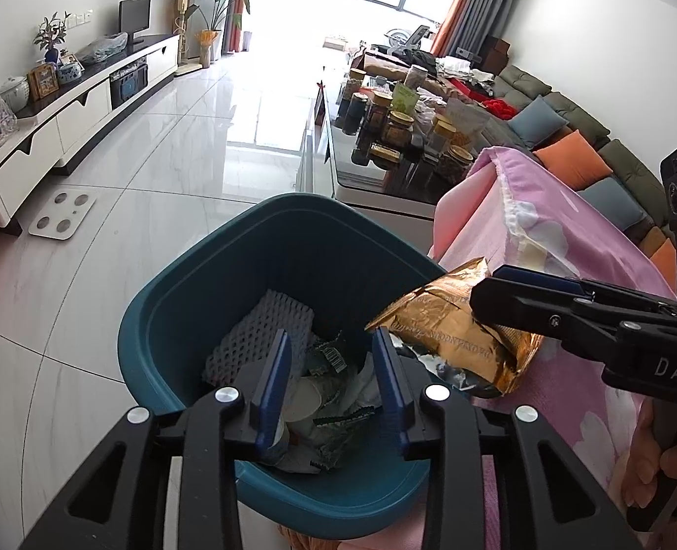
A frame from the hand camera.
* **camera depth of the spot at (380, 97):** 84.2 centimetres
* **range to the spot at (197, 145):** 131.3 centimetres
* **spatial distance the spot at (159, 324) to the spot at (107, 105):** 177.0 centimetres
